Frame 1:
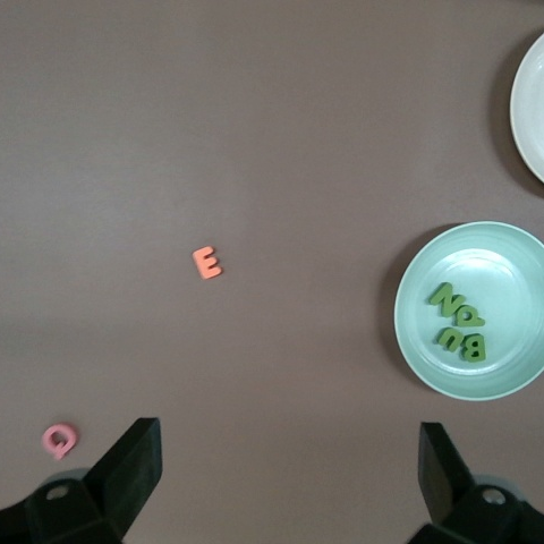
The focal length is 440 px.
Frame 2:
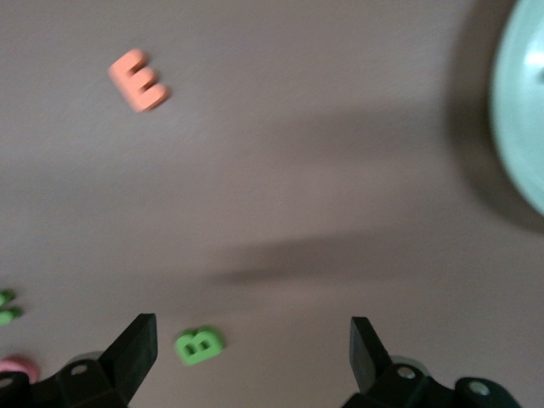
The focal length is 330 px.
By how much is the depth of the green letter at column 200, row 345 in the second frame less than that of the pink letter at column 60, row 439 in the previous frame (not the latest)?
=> 232 mm
